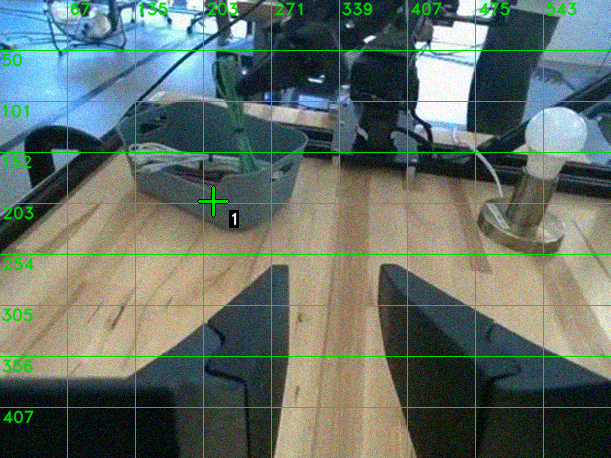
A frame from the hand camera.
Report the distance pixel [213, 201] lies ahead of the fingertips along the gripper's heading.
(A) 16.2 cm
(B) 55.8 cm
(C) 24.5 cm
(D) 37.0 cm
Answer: (D) 37.0 cm
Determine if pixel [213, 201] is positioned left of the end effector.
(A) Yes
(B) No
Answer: (A) Yes
